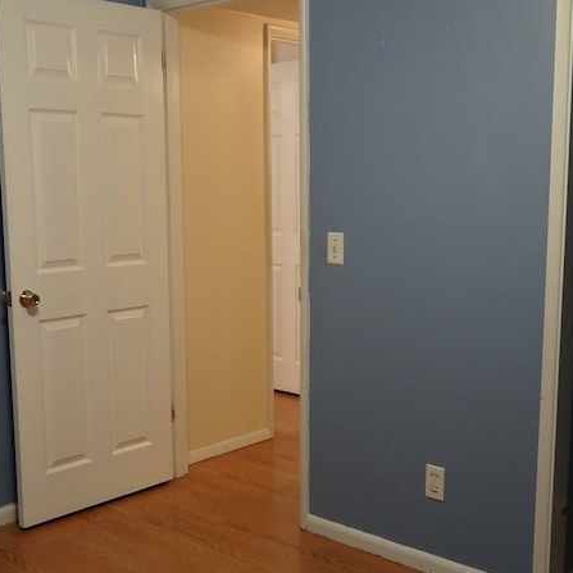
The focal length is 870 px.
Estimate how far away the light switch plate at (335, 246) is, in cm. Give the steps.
Endpoints: (335, 231), (335, 265)
Physical span ≈ 12.3 cm
Apparent span = 265 - 231 = 34 px
Depth = focal length × physical span / apparent span = 870 × 12.3 / 34 = 314.7 cm
